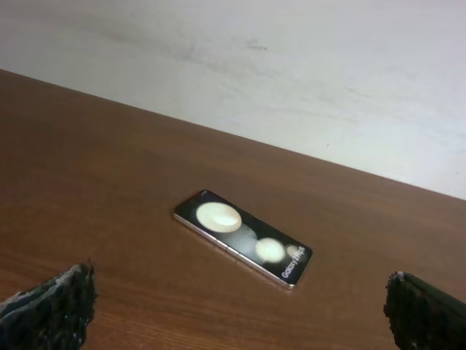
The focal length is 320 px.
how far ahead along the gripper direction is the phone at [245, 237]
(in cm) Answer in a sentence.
In the gripper's forward direction, the gap from the tips to the phone at [245, 237] measures 23 cm.
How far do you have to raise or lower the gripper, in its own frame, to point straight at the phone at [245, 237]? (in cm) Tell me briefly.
The gripper should go 15 cm down.
